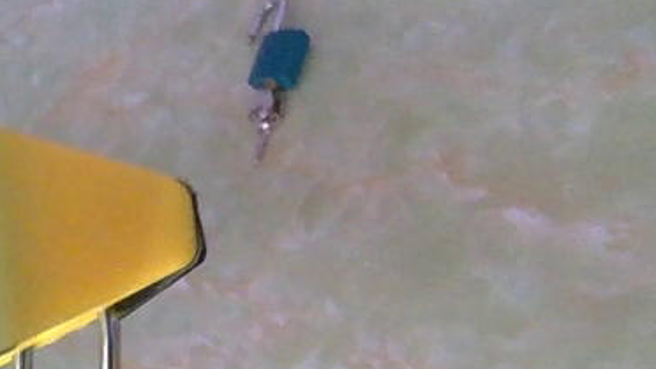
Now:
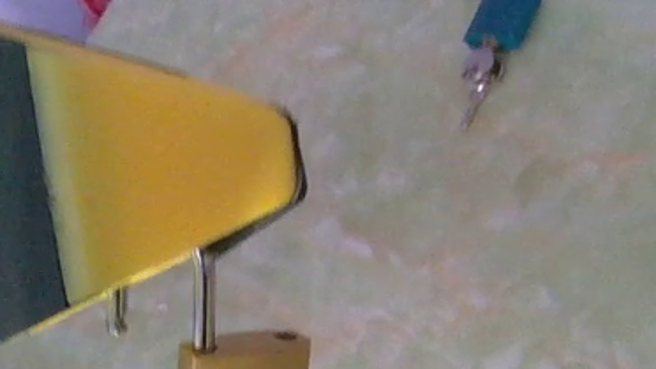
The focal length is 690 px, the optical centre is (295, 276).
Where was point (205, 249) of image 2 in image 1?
moved
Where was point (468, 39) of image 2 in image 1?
[251, 81]
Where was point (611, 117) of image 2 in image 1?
[370, 144]
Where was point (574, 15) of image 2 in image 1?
[336, 55]
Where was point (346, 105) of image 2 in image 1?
[156, 148]
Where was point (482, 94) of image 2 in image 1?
[268, 131]
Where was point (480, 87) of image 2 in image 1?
[265, 125]
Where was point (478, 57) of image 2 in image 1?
[261, 97]
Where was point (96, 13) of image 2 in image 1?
out of view
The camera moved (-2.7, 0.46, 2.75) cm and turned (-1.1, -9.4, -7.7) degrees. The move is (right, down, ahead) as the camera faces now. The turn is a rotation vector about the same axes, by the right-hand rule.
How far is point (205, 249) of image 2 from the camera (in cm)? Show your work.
Same point in image 1: it moved, so can't triangulate
Depth ≈ 11.4 cm
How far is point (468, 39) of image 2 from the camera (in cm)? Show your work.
Same point in image 1: (251, 81)
Lens distortion: small
Without the rotation = (251, 81) rotated by (1.1, 9.4, 7.7) degrees = (392, 69)
Parallax in x = 392 − 468 = -76 px
Pixels from centre = 392 − 295 = 97 px
Depth = (focal length × move right − pixels from centre × move ahead) / parallax = (690 × (-2.7) − 97 × 2.75) / (-76) = (-1863 − 266.75) / (-76) = -2129.75 / (-76) = 28.0 cm
